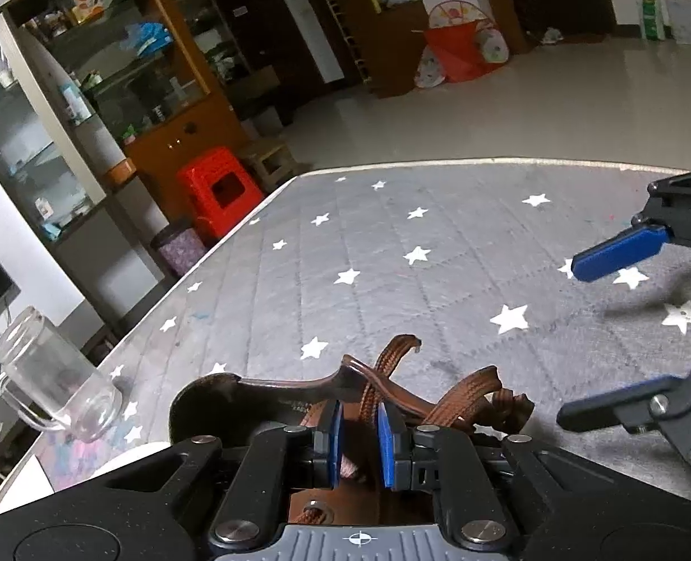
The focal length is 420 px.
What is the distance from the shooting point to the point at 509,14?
10.726ft

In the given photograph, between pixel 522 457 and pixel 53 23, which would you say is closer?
pixel 522 457

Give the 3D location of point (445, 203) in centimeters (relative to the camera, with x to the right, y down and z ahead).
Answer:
(10.7, -8.4, 44.0)

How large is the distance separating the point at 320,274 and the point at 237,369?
129mm

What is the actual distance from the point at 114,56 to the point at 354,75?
10.680 ft

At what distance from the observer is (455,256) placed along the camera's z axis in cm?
36.1

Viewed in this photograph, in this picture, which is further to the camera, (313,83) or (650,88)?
(313,83)

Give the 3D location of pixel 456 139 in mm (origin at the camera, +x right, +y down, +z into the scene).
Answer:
(659, -857, 2365)

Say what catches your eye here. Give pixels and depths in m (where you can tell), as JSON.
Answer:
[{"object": "brown shoelace", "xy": [370, 389]}, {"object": "tabletop", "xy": [390, 255], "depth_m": 0.404}, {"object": "glass mug", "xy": [54, 384]}, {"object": "brown leather shoe", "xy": [272, 406], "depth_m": 0.222}]

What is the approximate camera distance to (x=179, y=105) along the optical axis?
237.7 centimetres

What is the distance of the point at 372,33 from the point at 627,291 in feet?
12.629

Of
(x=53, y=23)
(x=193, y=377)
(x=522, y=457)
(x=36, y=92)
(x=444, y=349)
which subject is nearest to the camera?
(x=522, y=457)

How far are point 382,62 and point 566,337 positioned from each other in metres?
3.884

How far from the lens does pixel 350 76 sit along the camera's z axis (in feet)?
15.647

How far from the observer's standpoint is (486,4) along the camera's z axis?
3.212 m

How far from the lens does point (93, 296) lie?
1.956m

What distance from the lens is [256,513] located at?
0.063 meters

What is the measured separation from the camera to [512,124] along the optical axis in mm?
2262
